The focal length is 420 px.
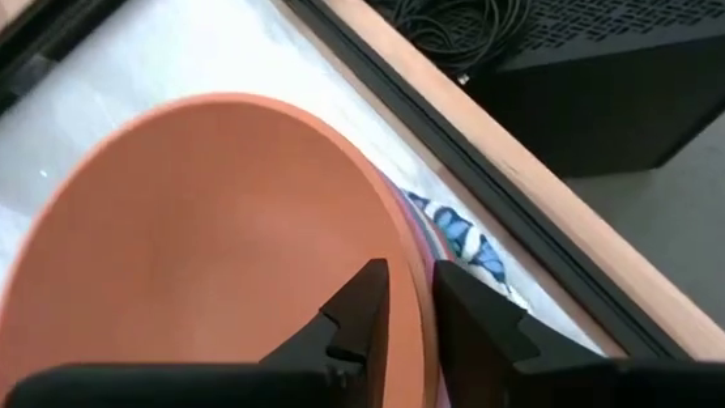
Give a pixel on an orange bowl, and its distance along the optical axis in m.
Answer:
(193, 230), 0.167 m

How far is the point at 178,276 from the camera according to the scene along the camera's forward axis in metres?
0.169

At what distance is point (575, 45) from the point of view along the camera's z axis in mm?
571

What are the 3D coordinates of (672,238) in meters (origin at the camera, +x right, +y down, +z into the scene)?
(0.746, 0.084, 1.003)

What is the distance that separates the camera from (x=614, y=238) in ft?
0.796

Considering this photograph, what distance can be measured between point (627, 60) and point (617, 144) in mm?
341

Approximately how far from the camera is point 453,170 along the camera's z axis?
28.4 centimetres

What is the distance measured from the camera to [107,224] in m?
0.151

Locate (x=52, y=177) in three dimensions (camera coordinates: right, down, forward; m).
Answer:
(-0.293, -0.025, 0.400)

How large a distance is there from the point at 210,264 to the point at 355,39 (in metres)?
0.222

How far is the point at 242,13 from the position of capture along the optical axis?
0.392 metres

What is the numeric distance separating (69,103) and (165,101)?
0.391 feet

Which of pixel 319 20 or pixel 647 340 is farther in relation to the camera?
pixel 319 20

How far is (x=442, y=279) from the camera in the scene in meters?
0.091

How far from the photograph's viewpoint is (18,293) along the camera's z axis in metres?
0.132

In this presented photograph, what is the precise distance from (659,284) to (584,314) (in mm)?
42

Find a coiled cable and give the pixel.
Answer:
(521, 5)

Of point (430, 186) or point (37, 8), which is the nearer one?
point (430, 186)

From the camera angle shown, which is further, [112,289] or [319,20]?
[319,20]
